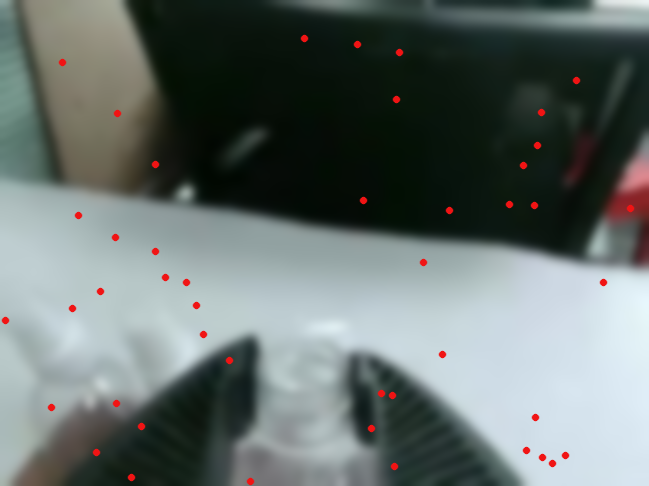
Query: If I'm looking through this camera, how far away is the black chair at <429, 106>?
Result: 0.592m
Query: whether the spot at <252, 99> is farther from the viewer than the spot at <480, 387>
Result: Yes
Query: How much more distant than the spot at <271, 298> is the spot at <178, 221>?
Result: 0.091m
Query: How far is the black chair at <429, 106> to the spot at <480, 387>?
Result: 0.291m
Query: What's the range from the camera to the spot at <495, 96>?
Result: 0.566m
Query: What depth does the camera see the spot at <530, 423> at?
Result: 0.383m
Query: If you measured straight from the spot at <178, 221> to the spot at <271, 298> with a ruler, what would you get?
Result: 0.144m
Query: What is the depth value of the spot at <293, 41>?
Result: 0.571m
